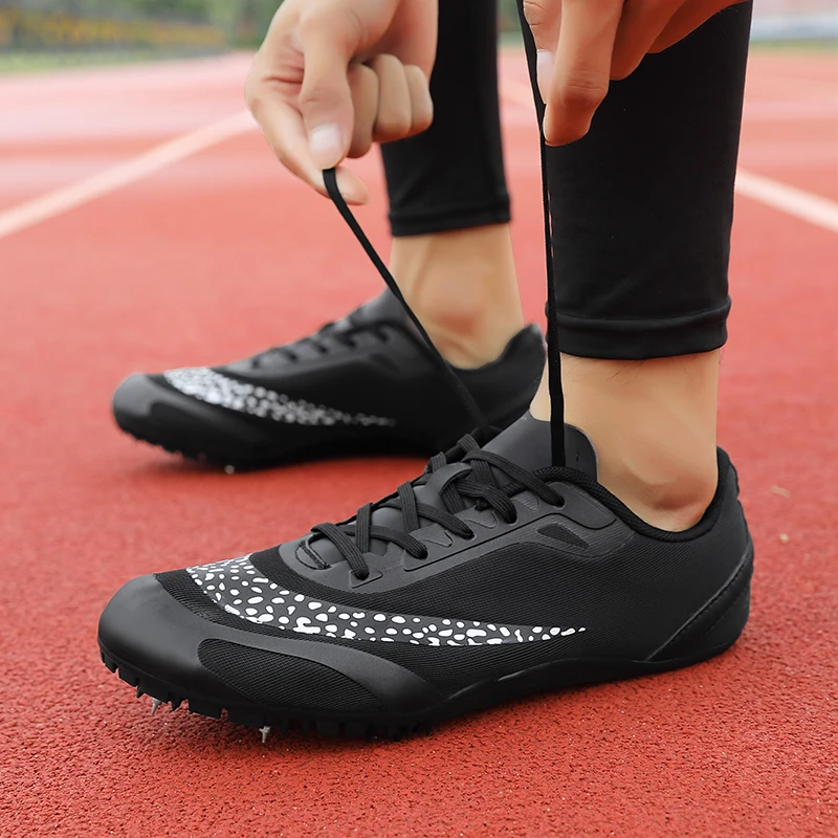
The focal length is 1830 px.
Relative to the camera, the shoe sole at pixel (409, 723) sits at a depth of 71.6 cm.
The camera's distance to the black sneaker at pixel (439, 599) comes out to 73.3 cm.
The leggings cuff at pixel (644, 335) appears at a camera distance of 73.9 cm.
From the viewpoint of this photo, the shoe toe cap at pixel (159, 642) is 70.6 cm away.
